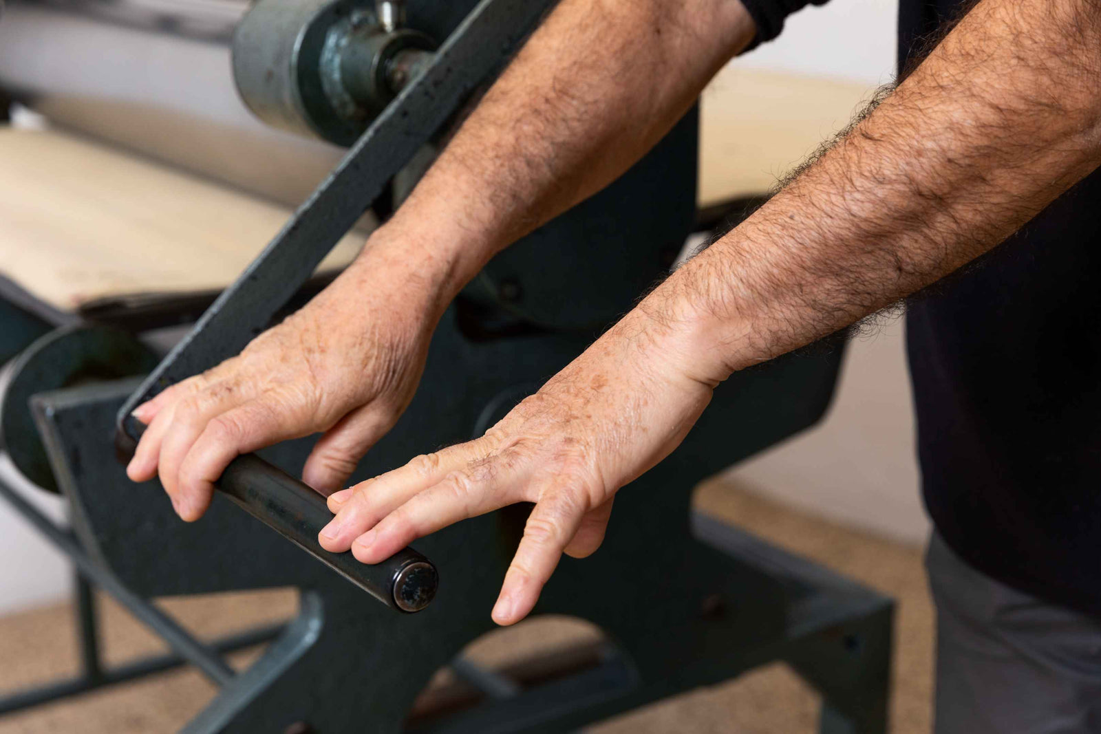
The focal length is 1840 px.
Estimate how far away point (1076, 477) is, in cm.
112.0
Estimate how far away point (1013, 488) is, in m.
1.157
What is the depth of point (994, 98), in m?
0.787
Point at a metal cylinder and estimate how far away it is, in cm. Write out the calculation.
Location: (310, 521)
Edge pixels: (226, 468), (429, 602)
Size in the image = √((429 - 226)² + (602 - 468)²) = 243 px
Real size ≈ 11.0 cm
Distance = focal length · real size / size in the image = 1840 · 11.0 / 243 = 83.3 cm
